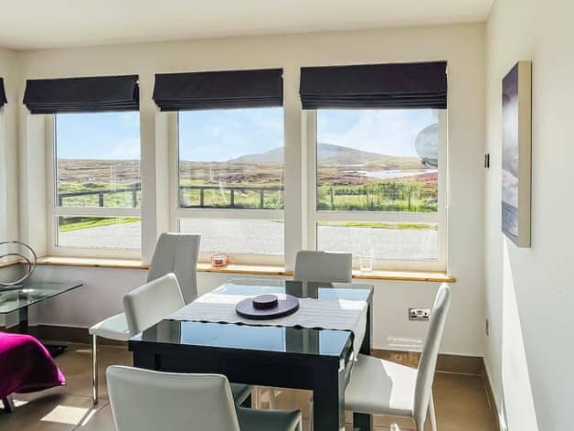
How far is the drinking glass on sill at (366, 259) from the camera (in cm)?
485.9
